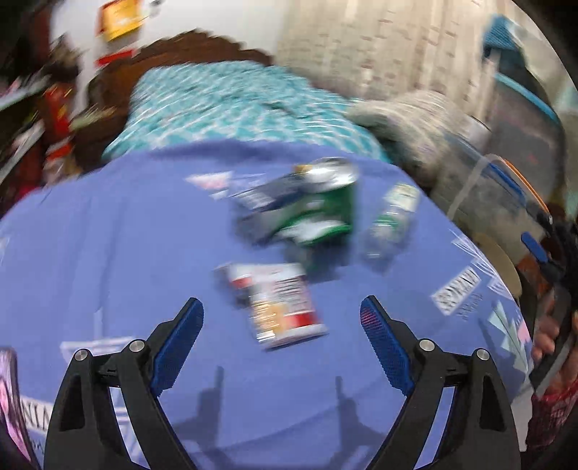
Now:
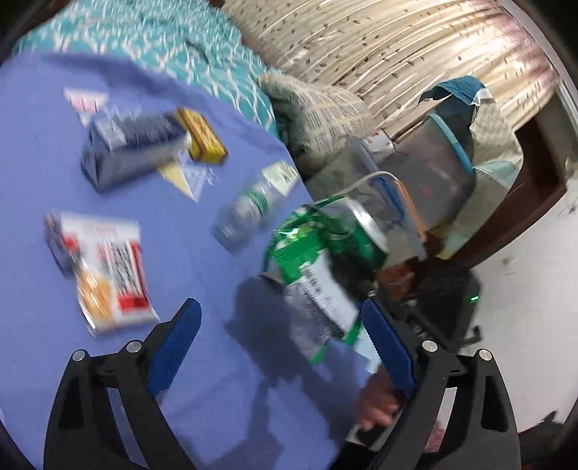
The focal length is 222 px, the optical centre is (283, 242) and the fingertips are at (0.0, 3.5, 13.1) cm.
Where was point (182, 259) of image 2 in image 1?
[338, 283]
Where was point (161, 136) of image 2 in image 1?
[294, 192]
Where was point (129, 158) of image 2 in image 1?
[276, 215]
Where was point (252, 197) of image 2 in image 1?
[384, 222]
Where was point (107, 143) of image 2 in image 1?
[255, 207]
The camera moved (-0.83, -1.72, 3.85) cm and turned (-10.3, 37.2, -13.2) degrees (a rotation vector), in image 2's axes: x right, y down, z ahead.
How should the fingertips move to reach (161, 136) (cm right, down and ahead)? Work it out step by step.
In image 1: (294, 192)
Lens distortion: too large to triangulate
Depth by eye ≈ 17.4 cm
Right of the camera ≈ -11.9 cm
Down from the camera ≈ -10.3 cm
From the fingertips = (right, down, depth) − fingertips = (-11.9, -10.3, 17.4) − (0.0, 3.5, 13.1) = (-11.9, -13.8, 4.3) cm
Between the fingers? no
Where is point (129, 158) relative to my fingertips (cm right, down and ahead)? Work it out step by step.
In image 1: (276, 215)
Lens distortion: too large to triangulate
Depth by eye ≈ 14.8 cm
Right of the camera ≈ -13.4 cm
Down from the camera ≈ -7.3 cm
From the fingertips = (right, down, depth) − fingertips = (-13.4, -7.3, 14.8) − (0.0, 3.5, 13.1) = (-13.4, -10.8, 1.7) cm
Between the fingers? no
